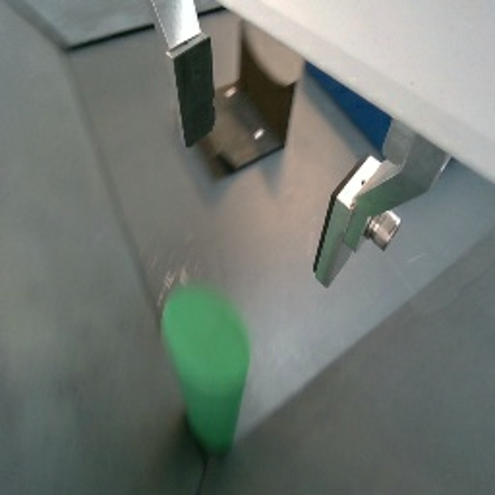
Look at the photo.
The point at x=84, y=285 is 5.2 centimetres above the table.
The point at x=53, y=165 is 5.1 centimetres above the table.
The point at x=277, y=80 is 6.2 centimetres above the table.
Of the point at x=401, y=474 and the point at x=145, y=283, the point at x=401, y=474 is higher.
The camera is 27.6 centimetres above the table.
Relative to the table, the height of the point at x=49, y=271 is 6.9 centimetres.
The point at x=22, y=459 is 9.1 centimetres above the table.
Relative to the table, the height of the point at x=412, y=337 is 3.8 centimetres.
